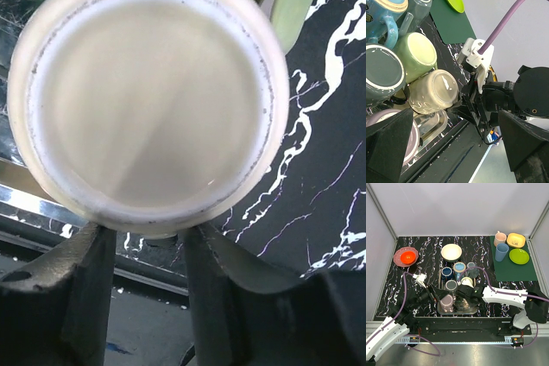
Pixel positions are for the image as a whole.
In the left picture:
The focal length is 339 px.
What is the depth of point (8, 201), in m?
0.199
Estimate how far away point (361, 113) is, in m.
0.214
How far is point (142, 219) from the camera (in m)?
0.107
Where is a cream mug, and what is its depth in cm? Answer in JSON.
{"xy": [145, 95], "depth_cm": 9.3}
